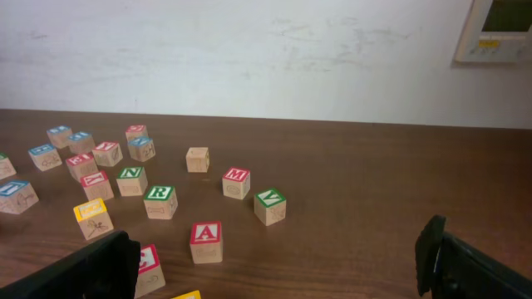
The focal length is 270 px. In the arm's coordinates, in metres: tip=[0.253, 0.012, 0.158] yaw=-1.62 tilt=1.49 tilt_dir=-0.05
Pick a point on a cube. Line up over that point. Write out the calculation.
Cube: at (19, 198)
Where the gripper would land: below the picture
Offset right in the picture ≈ -0.319 m
Offset up in the picture ≈ 0.203 m
Picture right, in the arm's axes = (cos(yaw), sin(yaw)) = (cos(-1.62), sin(-1.62)) = (-0.049, -0.999)
Picture up, in the arm's axes = (-sin(yaw), cos(yaw)) = (0.999, -0.049)
Move = offset right × picture right + offset up × picture up = -0.319 × (-0.049, -0.999) + 0.203 × (0.999, -0.049) = (0.218, 0.309) m
New position = tip + move = (0.253, 0.012) + (0.218, 0.309) = (0.471, 0.321) m
Distance to move = √(0.218² + 0.309²) = 0.378 m
Lined up before the move (within 0.02 m)? 0.378 ≥ 0.02, so no
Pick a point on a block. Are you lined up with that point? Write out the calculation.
Block: at (205, 236)
Where the gripper would land: below the picture
Offset right in the picture ≈ -0.062 m
Offset up in the picture ≈ 0.134 m
Picture right, in the arm's axes = (cos(yaw), sin(yaw)) = (cos(-1.62), sin(-1.62)) = (-0.049, -0.999)
Picture up, in the arm's axes = (-sin(yaw), cos(yaw)) = (0.999, -0.049)
Move = offset right × picture right + offset up × picture up = -0.062 × (-0.049, -0.999) + 0.134 × (0.999, -0.049) = (0.137, 0.055) m
New position = tip + move = (0.253, 0.012) + (0.137, 0.055) = (0.390, 0.067) m
Distance to move = √(0.137² + 0.055²) = 0.148 m
Lined up (within 0.02 m)? 0.148 ≥ 0.02, so no
